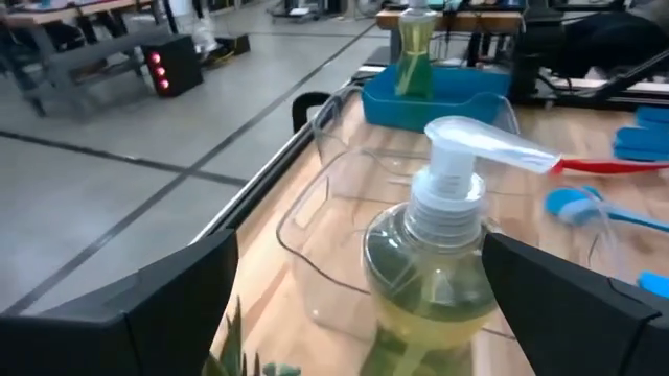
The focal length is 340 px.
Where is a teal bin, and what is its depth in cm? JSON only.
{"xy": [470, 89], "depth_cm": 73.2}
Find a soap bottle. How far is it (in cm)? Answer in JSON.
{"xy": [433, 299], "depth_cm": 13.9}
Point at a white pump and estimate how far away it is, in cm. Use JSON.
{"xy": [442, 217], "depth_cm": 12.5}
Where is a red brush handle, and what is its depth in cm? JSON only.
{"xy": [598, 166], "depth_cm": 51.3}
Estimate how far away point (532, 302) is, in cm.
8.4
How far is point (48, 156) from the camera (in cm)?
260.9
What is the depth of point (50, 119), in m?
3.202
